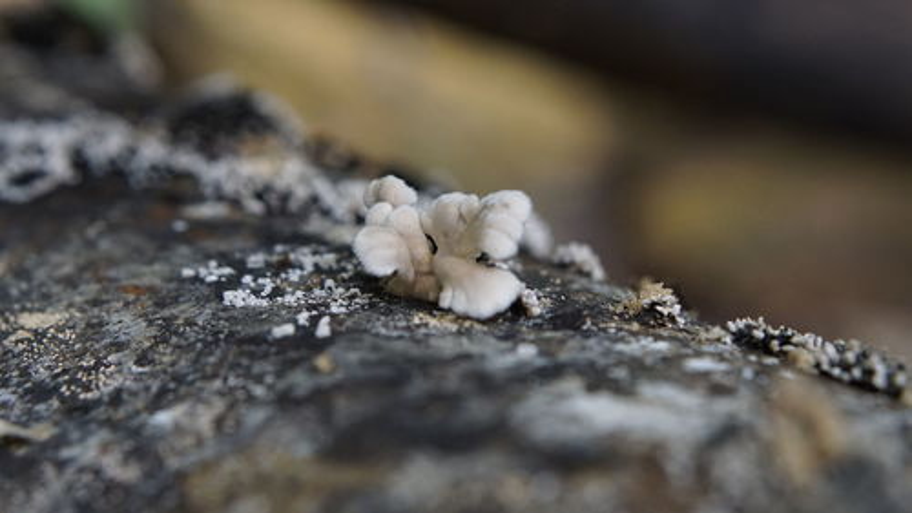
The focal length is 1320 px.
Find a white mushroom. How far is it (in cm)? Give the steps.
Position in the image: (444, 245)
Opposite edges: (362, 229), (522, 283)
Size in the image = √((522 − 362)² + (283 − 229)²) = 169 px
Actual size ≈ 2.0 cm
Depth = focal length × actual size / size in the image = 1320 × 2.0 / 169 = 15.6 cm
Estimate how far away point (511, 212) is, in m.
0.147
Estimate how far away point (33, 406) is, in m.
0.150
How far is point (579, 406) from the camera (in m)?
0.128
